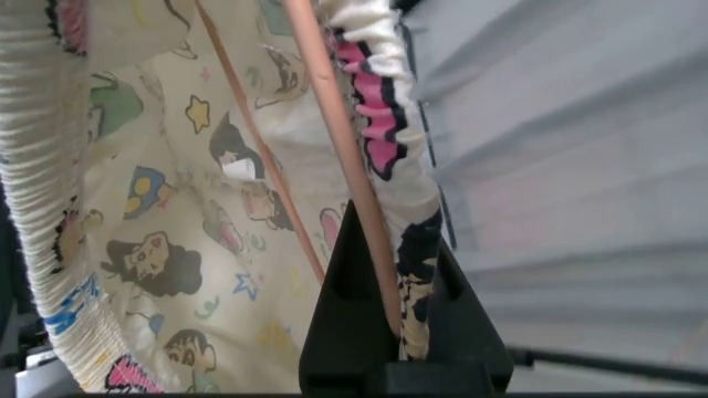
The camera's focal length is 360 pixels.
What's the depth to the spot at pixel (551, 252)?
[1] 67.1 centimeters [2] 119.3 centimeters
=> [2] 119.3 centimeters
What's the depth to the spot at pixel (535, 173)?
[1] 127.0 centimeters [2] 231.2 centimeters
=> [1] 127.0 centimeters
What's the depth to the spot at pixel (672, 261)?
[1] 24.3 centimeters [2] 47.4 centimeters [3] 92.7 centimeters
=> [3] 92.7 centimeters
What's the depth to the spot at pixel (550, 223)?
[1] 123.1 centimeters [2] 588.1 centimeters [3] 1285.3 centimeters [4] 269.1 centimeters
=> [1] 123.1 centimeters
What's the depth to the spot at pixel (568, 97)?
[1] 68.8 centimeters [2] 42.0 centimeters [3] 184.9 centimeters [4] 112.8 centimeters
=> [4] 112.8 centimeters
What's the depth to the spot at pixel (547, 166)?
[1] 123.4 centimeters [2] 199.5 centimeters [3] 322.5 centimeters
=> [1] 123.4 centimeters
